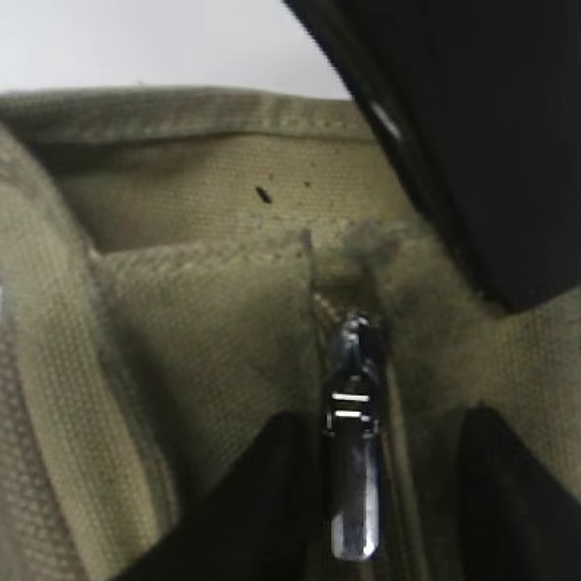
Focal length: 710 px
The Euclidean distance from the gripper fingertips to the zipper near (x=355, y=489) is 1.0 centimetres.
